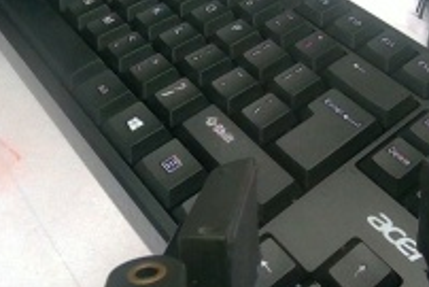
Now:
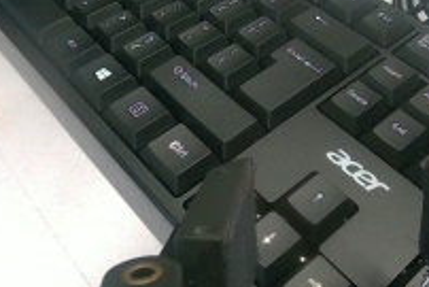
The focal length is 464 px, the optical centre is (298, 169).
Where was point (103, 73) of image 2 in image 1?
[134, 123]
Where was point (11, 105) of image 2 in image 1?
[40, 149]
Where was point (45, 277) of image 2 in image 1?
out of view
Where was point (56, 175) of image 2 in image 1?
[85, 228]
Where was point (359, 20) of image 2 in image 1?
[399, 68]
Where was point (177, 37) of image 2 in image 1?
[210, 84]
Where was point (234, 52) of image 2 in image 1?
[270, 102]
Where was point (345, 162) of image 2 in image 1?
[387, 228]
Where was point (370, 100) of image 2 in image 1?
[413, 160]
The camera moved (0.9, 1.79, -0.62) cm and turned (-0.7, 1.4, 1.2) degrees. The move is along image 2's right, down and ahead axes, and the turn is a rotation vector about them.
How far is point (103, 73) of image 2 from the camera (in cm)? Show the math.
Same point in image 1: (134, 123)
Lens distortion: small
Without the rotation = (134, 123) rotated by (0.7, -1.4, -1.2) degrees = (120, 120)
Parallax in y = 120 − 73 = 47 px
Pixels from centre = 120 − 169 = -49 px
Depth = (focal length × move down − pixels from centre × move ahead) ÷ parallax = (464 × 1.79 − (-49) × (-0.62)) ÷ 47 = (830.56 − 30.38) ÷ 47 = 800.18 ÷ 47 = 17.0 cm
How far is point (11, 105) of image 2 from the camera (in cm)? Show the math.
Same point in image 1: (40, 149)
Lens distortion: small
Without the rotation = (40, 149) rotated by (0.7, -1.4, -1.2) degrees = (24, 149)
Parallax in y = 149 − 105 = 44 px
Pixels from centre = 149 − 169 = -20 px
Depth = (focal length × move down − pixels from centre × move ahead) ÷ parallax = (464 × 1.79 − (-20) × (-0.62)) ÷ 44 = (830.56 − 12.4) ÷ 44 = 818.16 ÷ 44 = 18.6 cm
